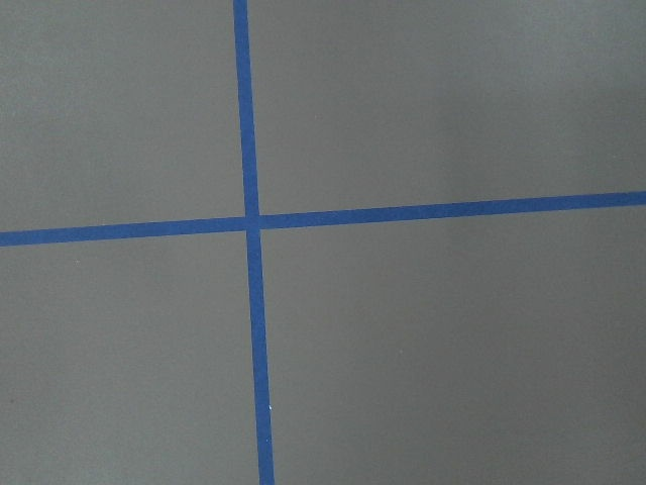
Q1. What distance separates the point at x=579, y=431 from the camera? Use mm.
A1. It's roughly 329 mm from the lens.

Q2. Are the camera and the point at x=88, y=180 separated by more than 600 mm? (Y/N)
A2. N

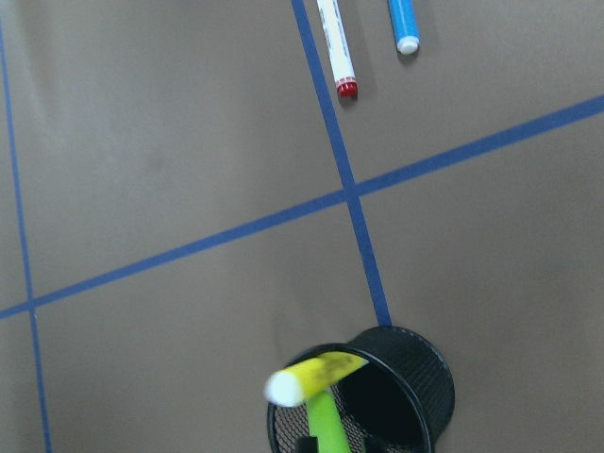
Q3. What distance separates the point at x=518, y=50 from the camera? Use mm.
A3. It's roughly 283 mm from the lens.

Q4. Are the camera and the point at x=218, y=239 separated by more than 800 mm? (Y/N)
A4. N

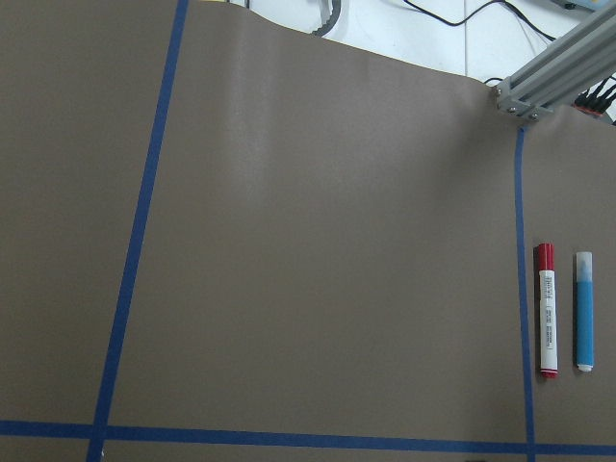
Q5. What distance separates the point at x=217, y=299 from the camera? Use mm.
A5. It's roughly 385 mm from the lens.

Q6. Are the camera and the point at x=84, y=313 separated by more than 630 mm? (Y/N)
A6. N

